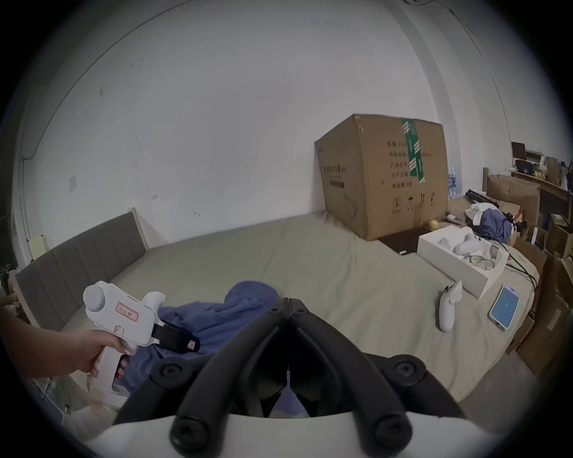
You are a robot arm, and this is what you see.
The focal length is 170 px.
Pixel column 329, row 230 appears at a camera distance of 31.5 inches.
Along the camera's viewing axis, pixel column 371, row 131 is 19.6 inches out.
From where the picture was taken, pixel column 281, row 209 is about 46.2 inches away.
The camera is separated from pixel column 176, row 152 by 38.4 inches.
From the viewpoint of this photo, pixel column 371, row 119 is 19.1 inches away.
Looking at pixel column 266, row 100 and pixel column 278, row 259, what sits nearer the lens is pixel column 278, row 259.
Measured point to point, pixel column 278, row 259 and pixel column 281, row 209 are 23.9 inches apart.
